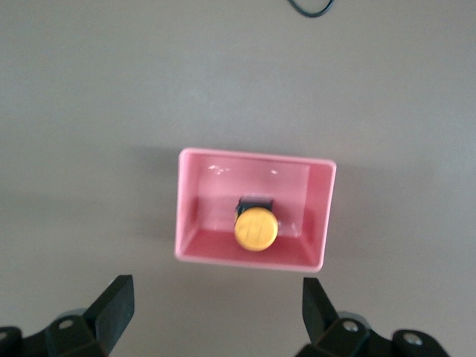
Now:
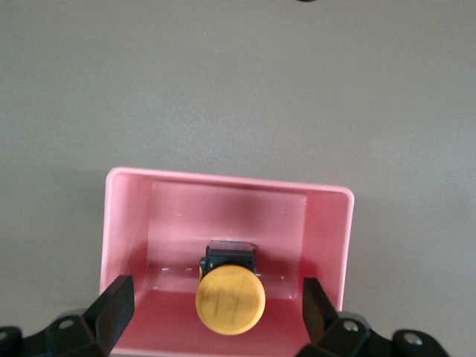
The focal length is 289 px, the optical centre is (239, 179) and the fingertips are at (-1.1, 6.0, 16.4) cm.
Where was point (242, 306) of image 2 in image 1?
[263, 232]
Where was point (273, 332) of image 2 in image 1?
[283, 254]
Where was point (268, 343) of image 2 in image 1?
[280, 259]
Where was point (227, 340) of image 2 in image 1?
[254, 256]
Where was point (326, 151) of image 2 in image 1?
[324, 132]
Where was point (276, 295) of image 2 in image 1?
[286, 233]
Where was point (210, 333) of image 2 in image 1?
[242, 250]
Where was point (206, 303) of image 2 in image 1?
[241, 231]
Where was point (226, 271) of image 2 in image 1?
[253, 211]
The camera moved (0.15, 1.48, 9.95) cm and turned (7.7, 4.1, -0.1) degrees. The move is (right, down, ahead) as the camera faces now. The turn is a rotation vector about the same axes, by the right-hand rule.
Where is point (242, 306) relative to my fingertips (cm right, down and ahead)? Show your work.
Match in image 1: (263, 232)
Lens distortion: small
With the camera's turn undone = (263, 232) rotated by (-7.7, -4.1, 0.1) degrees = (243, 273)
Disparity in y = 273 - 306 = -33 px
Pixels from centre = 273 - 179 = 94 px
Depth = (focal length * move down - pixels from centre * move ahead) / disparity = (289 * 1.48 - 94 * 9.95) / (-33) = (427.72 - 935.3) / (-33) = -507.58 / (-33) = 15.4 cm
Right of the camera = (x - centre x) * depth / focal length = (242 - 239) * 15.4 / 289 = 0.2 cm
Down from the camera = (y - centre y) * depth / focal length = (306 - 179) * 15.4 / 289 = 6.8 cm
From the fingertips = (right, down, depth) - fingertips = (0.2, 6.8, 15.4) - (-1.1, 6.0, 16.4) = (1.3, 0.8, -1.0) cm
Between the fingers? yes
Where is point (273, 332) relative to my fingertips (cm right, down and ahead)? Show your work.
Match in image 1: (283, 254)
Lens distortion: small
With the camera's turn undone = (283, 254) rotated by (-7.7, -4.1, 0.1) degrees = (263, 296)
Disparity in y = 296 - 332 = -36 px
Pixels from centre = 296 - 179 = 117 px
Depth = (focal length * move down - pixels from centre * move ahead) / disparity = (289 * 1.48 - 117 * 9.95) / (-36) = (427.72 - 1164.15) / (-36) = -736.43 / (-36) = 20.5 cm
Right of the camera = (x - centre x) * depth / focal length = (273 - 239) * 20.5 / 289 = 2.4 cm
Down from the camera = (y - centre y) * depth / focal length = (332 - 179) * 20.5 / 289 = 10.9 cm
From the fingertips = (right, down, depth) - fingertips = (2.4, 10.9, 20.5) - (-1.1, 6.0, 16.4) = (3.5, 4.9, 4.1) cm
Between the fingers? no
